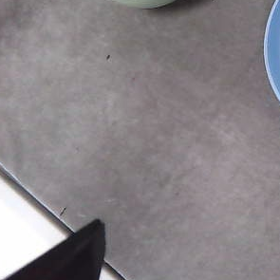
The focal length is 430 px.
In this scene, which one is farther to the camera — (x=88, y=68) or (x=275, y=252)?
(x=88, y=68)

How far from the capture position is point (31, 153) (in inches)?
17.91

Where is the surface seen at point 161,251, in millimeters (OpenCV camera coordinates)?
(18, 91, 354)

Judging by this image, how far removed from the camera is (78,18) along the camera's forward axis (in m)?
0.487

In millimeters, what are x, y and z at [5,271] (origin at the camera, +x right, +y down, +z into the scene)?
(-121, 121, 423)

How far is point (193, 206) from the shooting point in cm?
35.2

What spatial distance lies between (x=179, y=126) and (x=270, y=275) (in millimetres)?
147

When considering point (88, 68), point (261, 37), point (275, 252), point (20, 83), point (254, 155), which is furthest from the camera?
point (20, 83)

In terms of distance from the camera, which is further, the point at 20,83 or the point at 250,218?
the point at 20,83

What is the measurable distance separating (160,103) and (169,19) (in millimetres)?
91

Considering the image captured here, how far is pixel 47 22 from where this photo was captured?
0.507 meters

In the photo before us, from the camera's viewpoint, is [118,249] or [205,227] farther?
[118,249]

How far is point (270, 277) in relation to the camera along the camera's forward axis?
12.01 inches

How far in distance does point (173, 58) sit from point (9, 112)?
19.4 cm

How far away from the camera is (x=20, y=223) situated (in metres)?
0.432

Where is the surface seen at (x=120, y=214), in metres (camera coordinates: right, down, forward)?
(-0.017, 0.065, 0.384)

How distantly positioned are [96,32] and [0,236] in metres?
0.224

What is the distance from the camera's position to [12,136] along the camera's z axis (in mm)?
475

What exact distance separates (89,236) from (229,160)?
251mm

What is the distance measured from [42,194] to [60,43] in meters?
0.168

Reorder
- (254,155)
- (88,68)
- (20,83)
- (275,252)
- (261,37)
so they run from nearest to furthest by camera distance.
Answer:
(275,252) → (254,155) → (261,37) → (88,68) → (20,83)

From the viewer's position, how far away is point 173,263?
1.135ft

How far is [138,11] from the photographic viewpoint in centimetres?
44.9
